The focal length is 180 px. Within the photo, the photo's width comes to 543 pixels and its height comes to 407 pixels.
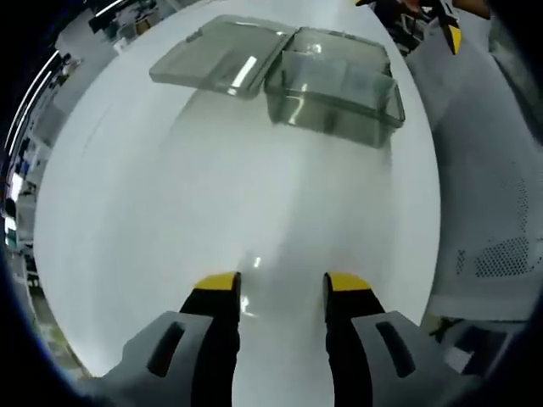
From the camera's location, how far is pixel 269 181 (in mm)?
148

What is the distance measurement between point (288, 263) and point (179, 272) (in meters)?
0.09

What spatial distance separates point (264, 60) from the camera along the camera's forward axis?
14.7 centimetres

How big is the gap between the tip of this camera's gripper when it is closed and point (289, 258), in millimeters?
13

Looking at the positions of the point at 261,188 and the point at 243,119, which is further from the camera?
the point at 243,119

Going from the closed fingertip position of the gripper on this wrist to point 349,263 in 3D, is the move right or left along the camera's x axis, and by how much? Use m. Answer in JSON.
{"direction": "right", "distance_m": 0.057}

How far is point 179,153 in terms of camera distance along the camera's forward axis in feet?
0.53

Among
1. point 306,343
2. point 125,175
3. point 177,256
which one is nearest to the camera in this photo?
point 306,343

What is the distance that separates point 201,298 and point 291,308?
0.07 metres

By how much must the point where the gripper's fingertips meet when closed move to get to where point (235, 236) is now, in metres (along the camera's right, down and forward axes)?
(-0.032, -0.020, 0.012)

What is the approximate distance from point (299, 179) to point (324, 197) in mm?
25

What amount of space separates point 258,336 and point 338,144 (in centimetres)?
18.0

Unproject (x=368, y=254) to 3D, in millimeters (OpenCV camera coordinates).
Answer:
(72, 46, 128)

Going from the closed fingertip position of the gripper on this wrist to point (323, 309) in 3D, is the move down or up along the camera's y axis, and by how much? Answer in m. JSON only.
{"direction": "down", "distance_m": 0.036}

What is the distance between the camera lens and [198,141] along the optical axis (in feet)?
0.54

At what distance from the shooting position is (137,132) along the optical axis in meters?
0.18

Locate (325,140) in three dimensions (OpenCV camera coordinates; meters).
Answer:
(0.043, -0.053, 0.157)

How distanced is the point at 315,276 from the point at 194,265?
0.319 ft

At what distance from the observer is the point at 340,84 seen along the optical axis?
0.14 meters

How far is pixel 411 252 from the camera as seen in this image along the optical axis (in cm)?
12.5

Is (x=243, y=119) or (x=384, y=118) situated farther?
(x=243, y=119)

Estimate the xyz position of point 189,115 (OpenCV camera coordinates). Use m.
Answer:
(-0.104, -0.095, 0.176)

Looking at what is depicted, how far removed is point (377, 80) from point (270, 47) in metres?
0.12

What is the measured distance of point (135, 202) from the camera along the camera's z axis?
0.15m

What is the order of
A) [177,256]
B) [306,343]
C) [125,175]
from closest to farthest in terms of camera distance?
[306,343] → [177,256] → [125,175]

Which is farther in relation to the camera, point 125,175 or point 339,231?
point 125,175

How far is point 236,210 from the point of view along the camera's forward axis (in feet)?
0.47
